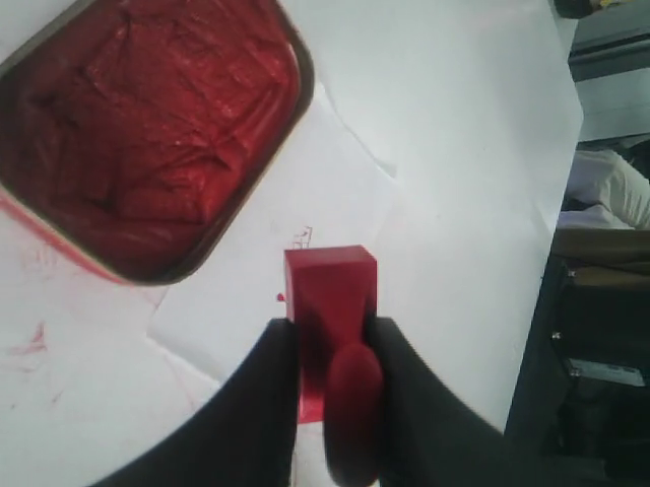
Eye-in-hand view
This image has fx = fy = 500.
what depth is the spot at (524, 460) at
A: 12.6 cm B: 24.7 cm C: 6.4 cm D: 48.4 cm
C
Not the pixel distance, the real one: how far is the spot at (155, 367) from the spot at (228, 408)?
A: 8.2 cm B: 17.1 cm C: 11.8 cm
C
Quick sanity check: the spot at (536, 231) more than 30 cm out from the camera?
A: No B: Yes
B
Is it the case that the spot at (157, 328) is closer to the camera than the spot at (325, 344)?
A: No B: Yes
A
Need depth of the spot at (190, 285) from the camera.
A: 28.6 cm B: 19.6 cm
B
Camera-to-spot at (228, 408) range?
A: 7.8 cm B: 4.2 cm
A
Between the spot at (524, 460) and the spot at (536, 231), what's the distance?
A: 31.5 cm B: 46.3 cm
B
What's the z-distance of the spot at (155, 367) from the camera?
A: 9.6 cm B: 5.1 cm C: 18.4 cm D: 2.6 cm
C
